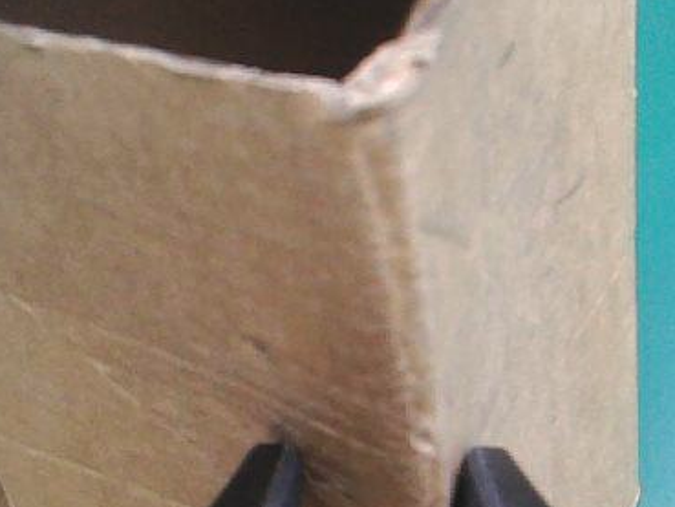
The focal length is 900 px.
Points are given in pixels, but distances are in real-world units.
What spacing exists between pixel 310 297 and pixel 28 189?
0.046 m

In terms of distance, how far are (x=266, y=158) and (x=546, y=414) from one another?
73 mm

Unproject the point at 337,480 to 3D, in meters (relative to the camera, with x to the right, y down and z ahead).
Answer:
(0.000, 0.029, 0.117)

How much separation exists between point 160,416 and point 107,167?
46 millimetres

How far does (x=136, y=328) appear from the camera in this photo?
0.127 m

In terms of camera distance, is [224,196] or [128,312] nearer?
[224,196]

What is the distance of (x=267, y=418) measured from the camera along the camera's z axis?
0.389ft

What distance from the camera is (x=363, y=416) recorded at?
105 millimetres

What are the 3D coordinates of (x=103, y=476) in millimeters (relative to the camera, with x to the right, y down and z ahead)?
(-43, 41, 169)

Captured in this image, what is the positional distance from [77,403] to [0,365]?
0.065 ft

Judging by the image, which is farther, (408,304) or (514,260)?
(514,260)

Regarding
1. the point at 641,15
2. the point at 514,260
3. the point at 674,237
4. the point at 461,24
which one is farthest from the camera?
the point at 641,15

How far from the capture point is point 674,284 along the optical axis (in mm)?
279

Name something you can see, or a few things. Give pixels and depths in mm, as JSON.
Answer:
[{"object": "box", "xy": [154, 205], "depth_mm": 107}]

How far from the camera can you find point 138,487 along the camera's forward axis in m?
0.162

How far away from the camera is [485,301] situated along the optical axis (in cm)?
11.0

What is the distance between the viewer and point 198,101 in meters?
0.091

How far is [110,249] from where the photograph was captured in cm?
11.8
